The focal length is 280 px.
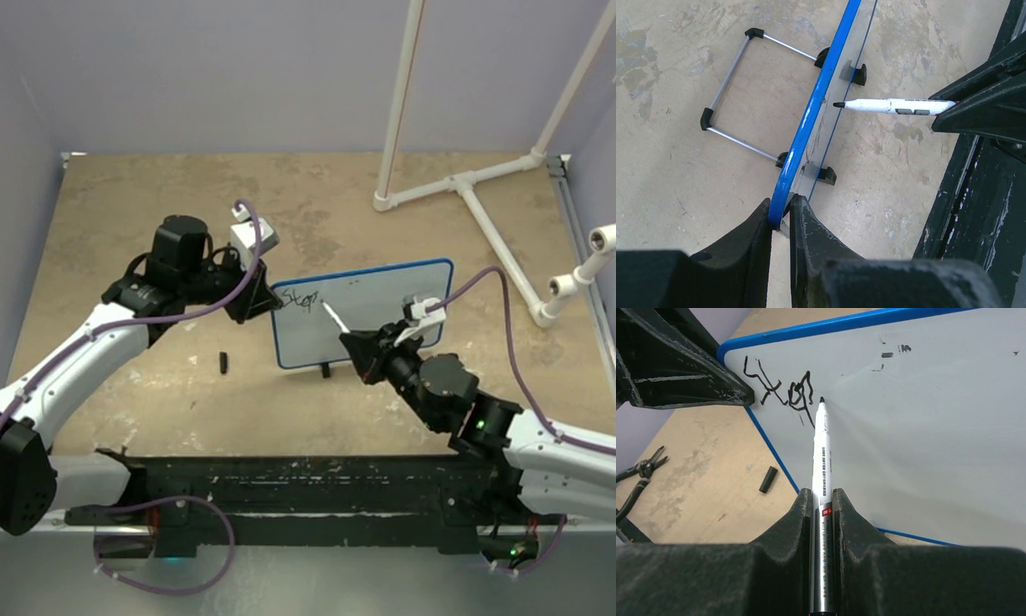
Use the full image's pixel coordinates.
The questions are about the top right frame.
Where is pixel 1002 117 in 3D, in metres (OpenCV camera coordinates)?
(0.115, -0.023, 0.183)

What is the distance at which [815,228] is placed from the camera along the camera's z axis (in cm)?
9.9

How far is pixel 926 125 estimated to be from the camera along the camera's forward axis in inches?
16.16

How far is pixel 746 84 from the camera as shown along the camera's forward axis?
342 mm

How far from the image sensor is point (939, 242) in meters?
0.373

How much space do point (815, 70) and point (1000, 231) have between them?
339 mm

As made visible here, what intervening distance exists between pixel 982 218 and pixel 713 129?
0.378 m

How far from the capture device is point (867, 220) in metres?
0.349

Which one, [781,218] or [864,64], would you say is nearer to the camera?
[781,218]

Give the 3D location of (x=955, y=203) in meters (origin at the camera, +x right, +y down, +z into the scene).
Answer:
(0.185, 0.069, 0.394)

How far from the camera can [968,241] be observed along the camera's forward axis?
38.0cm

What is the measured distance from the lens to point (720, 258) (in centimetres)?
6.7

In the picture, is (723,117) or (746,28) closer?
(723,117)

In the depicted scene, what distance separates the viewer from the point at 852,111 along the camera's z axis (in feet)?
1.244

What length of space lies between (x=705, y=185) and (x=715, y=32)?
198 millimetres

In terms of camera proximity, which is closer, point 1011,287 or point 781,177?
point 781,177

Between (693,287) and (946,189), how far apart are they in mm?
407
